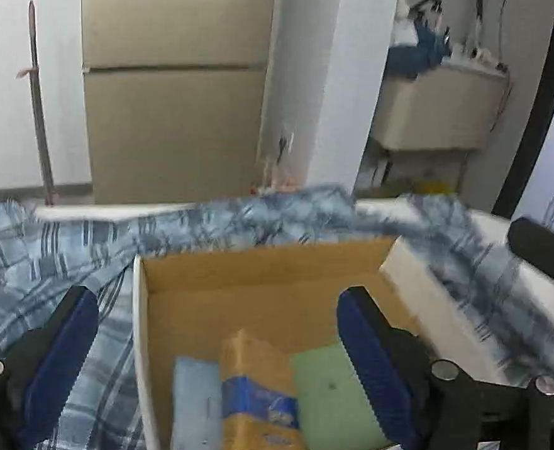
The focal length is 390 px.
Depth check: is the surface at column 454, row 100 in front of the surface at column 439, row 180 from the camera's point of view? Yes
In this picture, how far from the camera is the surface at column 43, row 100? Roughly 1.26m
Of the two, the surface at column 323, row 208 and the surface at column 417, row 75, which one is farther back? The surface at column 417, row 75
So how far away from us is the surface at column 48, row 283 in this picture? Roughly 0.28m
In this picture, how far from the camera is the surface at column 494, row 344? Roughly 0.31m
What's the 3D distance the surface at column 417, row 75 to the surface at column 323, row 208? Roughly 1.12m
